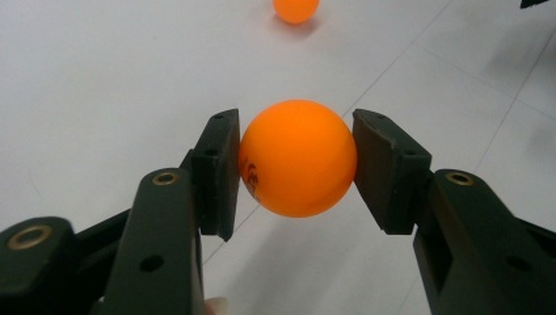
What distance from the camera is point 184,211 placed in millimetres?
65

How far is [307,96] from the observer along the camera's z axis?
0.697ft

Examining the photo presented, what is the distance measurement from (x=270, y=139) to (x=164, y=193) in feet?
0.125

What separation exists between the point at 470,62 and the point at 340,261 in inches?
8.34

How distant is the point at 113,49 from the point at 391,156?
23.4 centimetres

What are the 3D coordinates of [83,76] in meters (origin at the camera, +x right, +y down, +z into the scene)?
(-0.144, -0.060, 0.210)

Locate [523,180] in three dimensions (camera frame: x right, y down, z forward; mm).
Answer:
(164, 15, 188)

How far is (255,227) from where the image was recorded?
0.528 ft

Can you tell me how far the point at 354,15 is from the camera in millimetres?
266

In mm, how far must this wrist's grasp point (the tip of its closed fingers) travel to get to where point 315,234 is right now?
74

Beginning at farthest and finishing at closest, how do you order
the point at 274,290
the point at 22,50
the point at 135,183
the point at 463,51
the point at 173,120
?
the point at 463,51
the point at 22,50
the point at 173,120
the point at 135,183
the point at 274,290

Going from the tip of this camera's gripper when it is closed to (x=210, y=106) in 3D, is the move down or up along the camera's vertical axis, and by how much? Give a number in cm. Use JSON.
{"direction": "up", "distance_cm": 3.1}

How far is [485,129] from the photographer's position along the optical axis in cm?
20.8

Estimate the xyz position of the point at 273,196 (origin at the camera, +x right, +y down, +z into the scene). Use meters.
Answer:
(-0.001, 0.013, 0.096)

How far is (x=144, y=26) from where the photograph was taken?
9.49 inches

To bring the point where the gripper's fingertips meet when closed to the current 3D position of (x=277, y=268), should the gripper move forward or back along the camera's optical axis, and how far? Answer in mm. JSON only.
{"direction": "forward", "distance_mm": 43}

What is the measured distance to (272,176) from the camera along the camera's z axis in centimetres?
9.4

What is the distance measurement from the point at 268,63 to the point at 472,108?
0.163m

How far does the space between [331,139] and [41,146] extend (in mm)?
188

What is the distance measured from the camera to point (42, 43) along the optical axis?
0.225 m

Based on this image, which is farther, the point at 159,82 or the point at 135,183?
the point at 159,82

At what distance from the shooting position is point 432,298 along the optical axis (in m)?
0.072

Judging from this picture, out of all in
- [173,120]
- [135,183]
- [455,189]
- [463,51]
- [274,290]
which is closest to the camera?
[455,189]

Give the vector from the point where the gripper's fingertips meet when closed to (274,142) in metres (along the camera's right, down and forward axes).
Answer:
(-0.006, 0.000, -0.014)

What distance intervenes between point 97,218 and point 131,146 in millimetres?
48

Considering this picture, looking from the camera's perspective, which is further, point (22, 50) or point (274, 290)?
point (22, 50)
